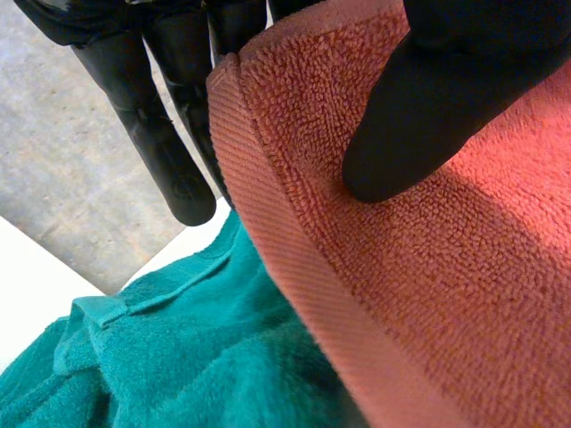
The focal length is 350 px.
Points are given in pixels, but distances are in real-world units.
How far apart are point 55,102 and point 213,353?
1.568 ft

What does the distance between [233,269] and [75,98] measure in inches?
15.99

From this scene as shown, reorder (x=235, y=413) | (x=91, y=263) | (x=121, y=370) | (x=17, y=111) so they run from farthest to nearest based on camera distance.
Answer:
(x=91, y=263)
(x=17, y=111)
(x=121, y=370)
(x=235, y=413)

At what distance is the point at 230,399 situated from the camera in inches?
5.26

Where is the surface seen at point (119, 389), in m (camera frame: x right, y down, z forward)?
(-0.080, 0.083, 0.166)

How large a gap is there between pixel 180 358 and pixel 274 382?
6.7 cm

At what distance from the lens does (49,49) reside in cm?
46.1

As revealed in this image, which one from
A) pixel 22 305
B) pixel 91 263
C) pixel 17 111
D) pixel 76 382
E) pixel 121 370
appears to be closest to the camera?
pixel 121 370

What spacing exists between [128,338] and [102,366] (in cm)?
1.8

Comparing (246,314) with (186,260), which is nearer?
(246,314)

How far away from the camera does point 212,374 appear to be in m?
0.145

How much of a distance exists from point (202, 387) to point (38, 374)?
0.781 ft

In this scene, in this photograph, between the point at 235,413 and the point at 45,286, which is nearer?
the point at 235,413

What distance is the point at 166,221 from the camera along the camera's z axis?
0.568 meters

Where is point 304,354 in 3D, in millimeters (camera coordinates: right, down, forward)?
(7, 55, 139)

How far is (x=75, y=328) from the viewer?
27.9cm

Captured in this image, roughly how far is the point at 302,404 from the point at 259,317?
74 mm

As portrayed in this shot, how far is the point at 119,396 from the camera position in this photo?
164 mm

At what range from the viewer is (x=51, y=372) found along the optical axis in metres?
0.287

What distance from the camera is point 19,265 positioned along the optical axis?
0.447 m

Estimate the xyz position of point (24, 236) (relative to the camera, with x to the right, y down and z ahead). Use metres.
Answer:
(-0.376, 0.028, 0.498)

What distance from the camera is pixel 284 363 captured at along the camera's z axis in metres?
0.132

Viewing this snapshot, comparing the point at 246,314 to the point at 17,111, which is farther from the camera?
the point at 17,111
